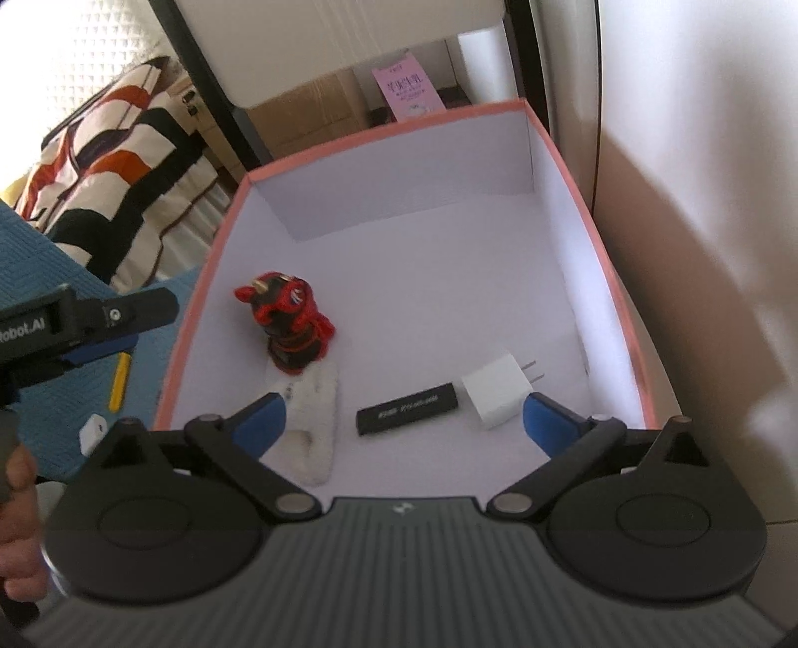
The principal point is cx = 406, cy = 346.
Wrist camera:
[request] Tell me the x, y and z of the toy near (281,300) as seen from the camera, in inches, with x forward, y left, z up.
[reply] (11.6, 4.1, 0.4)
